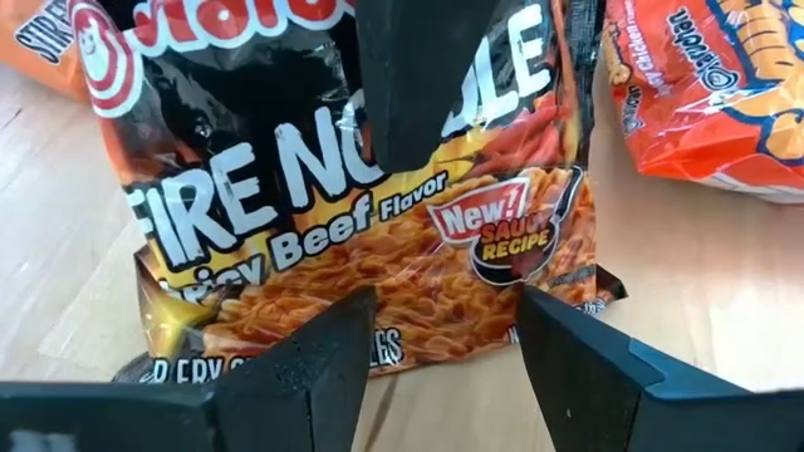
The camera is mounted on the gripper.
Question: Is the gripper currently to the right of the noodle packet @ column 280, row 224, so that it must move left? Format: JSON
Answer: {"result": true}

